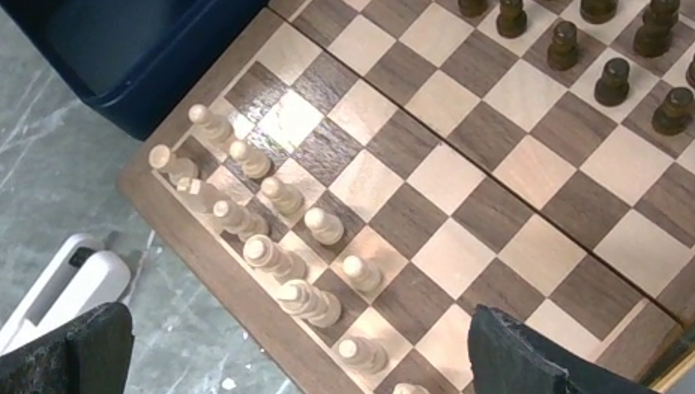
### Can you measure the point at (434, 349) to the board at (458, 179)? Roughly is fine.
approx 3 inches

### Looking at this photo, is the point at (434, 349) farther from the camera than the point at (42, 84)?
No

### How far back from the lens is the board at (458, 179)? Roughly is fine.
Approximately 13 inches.

